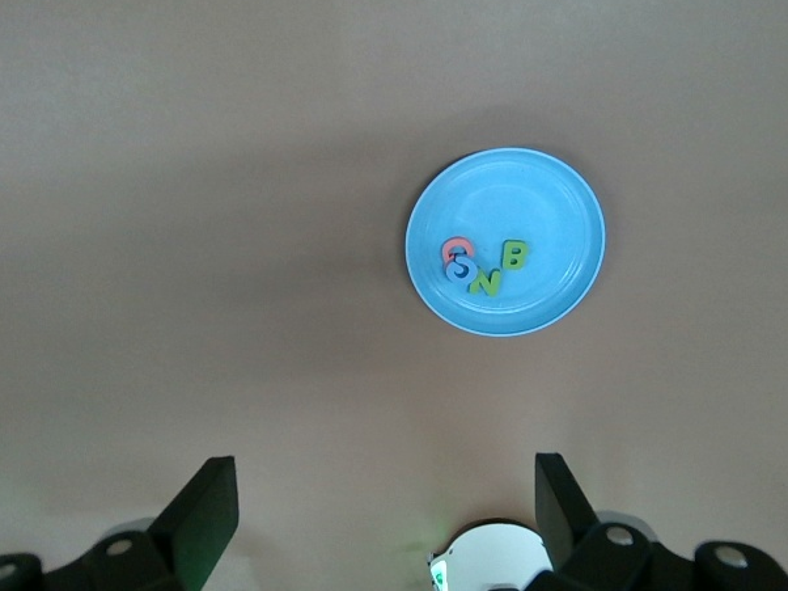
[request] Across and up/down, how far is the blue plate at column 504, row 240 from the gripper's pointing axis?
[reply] 10.2 centimetres to the right, then 5.7 centimetres up
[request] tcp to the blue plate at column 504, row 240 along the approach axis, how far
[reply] 36.6 centimetres
